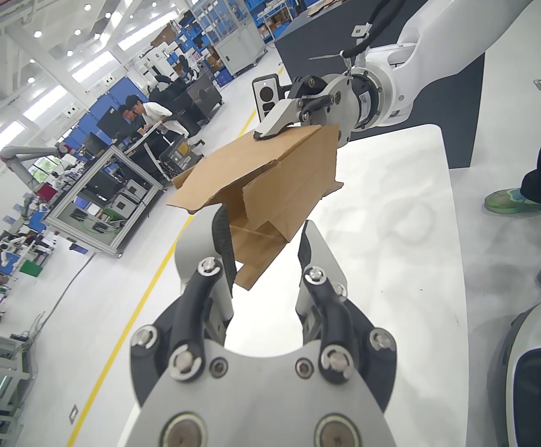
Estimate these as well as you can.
camera range to the carton at [263, 198]: 14.3 cm.
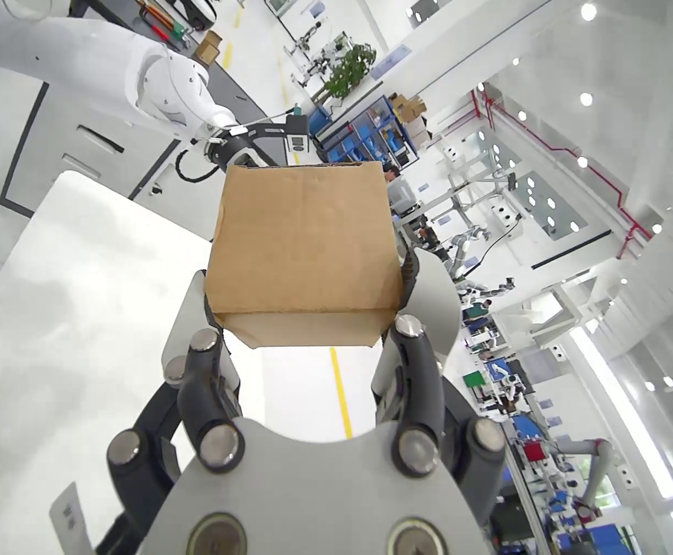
camera range to the carton at [304, 247]: 10.7 cm.
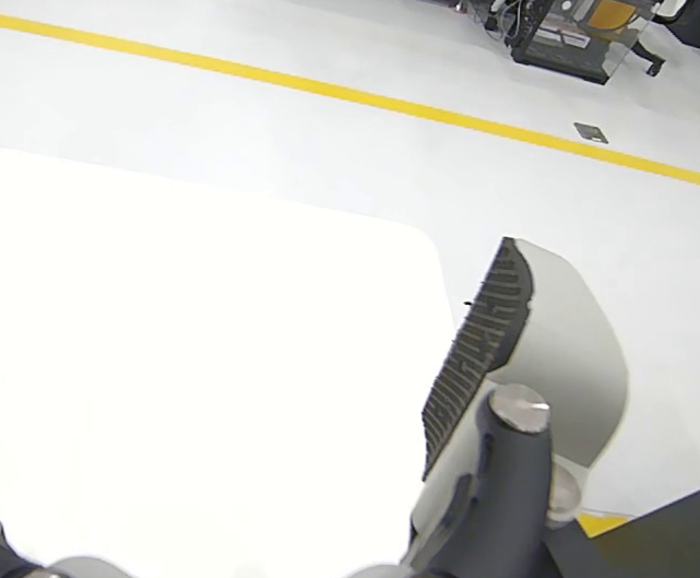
camera range to the point at [90, 345]: 33.3 cm.
